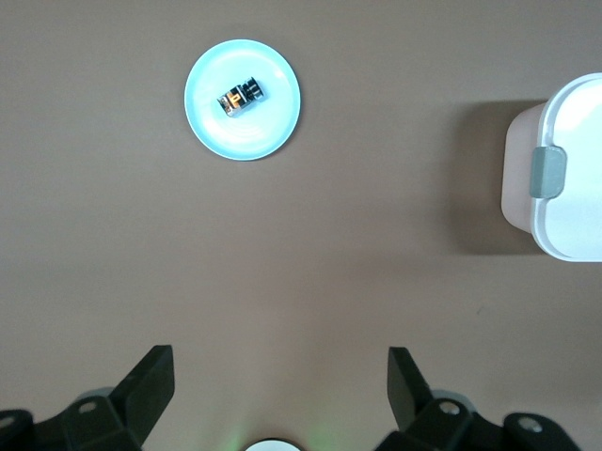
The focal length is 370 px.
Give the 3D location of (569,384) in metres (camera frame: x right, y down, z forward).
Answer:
(0.499, 0.292, 0.680)

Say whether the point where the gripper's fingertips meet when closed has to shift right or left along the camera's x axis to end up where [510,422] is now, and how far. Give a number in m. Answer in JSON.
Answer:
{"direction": "right", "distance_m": 0.066}

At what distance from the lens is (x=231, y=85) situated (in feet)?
1.921

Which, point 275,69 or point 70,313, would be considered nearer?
point 275,69

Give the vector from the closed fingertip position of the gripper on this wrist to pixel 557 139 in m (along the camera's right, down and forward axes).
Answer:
(0.327, -0.175, 0.287)

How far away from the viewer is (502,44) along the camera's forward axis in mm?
574

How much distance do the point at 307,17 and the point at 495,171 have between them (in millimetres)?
398

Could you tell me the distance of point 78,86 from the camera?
59.4 cm

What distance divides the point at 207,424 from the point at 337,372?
274 millimetres

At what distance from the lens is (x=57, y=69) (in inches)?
23.18

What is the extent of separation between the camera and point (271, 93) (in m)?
0.587

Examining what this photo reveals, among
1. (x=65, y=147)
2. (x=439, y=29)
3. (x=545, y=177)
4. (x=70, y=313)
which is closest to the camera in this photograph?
(x=545, y=177)

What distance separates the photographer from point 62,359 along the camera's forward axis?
0.683m

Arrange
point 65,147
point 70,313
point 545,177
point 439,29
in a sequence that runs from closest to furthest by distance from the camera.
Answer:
point 545,177 < point 439,29 < point 65,147 < point 70,313

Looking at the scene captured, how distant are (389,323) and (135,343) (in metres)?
0.471

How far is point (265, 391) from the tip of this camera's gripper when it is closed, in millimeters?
582

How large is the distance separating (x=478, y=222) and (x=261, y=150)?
1.274 feet

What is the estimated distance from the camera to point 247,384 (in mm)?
687

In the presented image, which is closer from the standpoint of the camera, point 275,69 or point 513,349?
point 275,69

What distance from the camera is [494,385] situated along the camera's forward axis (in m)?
0.682

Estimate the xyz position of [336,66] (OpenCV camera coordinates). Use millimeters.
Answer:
(52, -263, 583)

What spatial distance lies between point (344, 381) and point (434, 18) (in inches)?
25.32

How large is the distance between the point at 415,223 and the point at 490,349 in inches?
11.06

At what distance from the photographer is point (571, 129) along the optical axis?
44.9 centimetres

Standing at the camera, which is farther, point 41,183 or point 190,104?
point 41,183

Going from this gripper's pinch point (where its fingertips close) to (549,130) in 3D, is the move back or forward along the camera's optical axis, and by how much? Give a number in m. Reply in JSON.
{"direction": "forward", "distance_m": 0.288}

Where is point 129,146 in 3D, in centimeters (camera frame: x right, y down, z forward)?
(-29.4, -14.0, 61.0)
